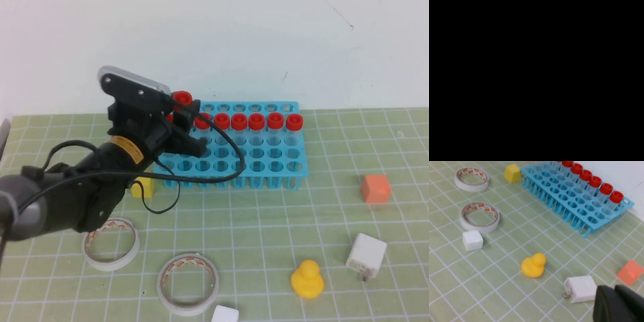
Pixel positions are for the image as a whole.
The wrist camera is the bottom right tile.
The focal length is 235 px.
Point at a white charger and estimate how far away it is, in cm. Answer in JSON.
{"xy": [581, 288], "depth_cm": 45.4}
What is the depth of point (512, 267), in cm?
48.7
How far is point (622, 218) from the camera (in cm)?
69.0
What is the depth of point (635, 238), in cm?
64.1
